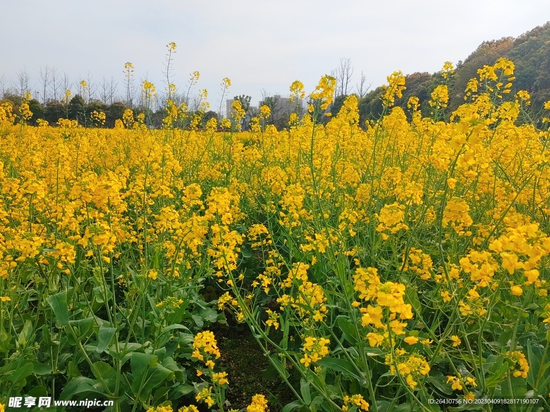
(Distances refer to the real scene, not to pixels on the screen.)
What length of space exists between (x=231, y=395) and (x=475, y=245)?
211cm

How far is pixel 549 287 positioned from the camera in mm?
1904

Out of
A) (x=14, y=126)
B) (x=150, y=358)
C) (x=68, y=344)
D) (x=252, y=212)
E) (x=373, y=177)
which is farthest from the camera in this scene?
(x=14, y=126)

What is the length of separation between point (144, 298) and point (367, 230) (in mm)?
1870

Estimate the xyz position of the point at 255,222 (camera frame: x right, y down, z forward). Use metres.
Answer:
(-0.24, 0.21, 4.42)

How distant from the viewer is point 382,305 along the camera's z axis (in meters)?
1.06

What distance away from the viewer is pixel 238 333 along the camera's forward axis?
10.0 feet

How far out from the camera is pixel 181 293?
8.30 ft

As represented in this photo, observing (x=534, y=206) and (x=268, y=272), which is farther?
(x=268, y=272)

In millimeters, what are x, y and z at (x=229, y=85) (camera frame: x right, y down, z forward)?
(-708, -1889, 5426)

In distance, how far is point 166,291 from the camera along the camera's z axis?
2426mm

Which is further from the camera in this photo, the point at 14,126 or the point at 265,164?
the point at 14,126

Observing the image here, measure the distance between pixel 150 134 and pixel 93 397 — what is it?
334 centimetres

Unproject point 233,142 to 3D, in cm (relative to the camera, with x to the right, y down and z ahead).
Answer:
(-78, -118, 652)

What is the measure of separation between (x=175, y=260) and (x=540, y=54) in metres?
20.6

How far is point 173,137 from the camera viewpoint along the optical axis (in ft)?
19.0

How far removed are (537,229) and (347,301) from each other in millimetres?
942

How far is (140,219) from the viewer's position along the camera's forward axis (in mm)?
2812

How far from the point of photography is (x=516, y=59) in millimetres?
15883

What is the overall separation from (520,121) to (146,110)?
5.75 m

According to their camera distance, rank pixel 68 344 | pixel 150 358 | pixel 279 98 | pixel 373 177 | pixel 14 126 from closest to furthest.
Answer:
pixel 150 358 → pixel 68 344 → pixel 373 177 → pixel 14 126 → pixel 279 98

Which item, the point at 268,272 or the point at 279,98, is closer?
the point at 268,272

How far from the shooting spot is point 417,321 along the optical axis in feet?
7.32
